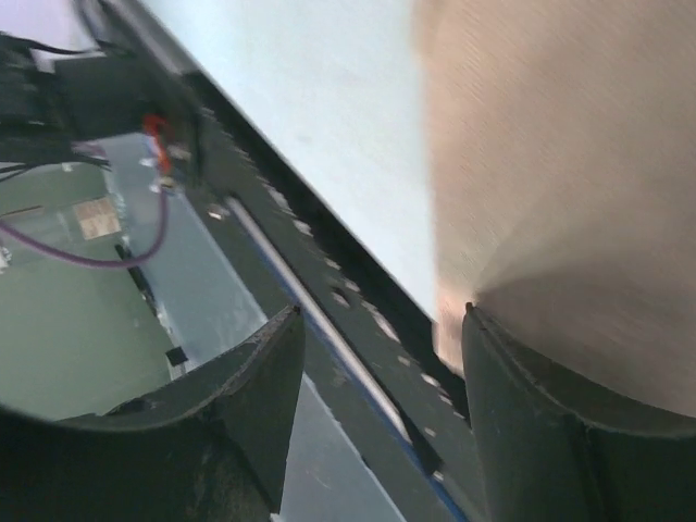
the surface at column 671, row 319 depth from viewpoint (m): 0.113
spatial distance the surface at column 611, row 376 to the surface at column 621, row 369 (m): 0.005
further back: the surface at column 621, row 369 or the surface at column 415, row 40: surface at column 415, row 40
the surface at column 455, row 443 depth value (m): 0.214
the surface at column 361, row 459 vs the surface at column 611, row 376 farther: surface at column 361, row 459
sensor-to-surface at column 648, row 160 distance (m): 0.105
3D distance between the surface at column 415, row 40 and the surface at column 361, row 459 (m): 0.255
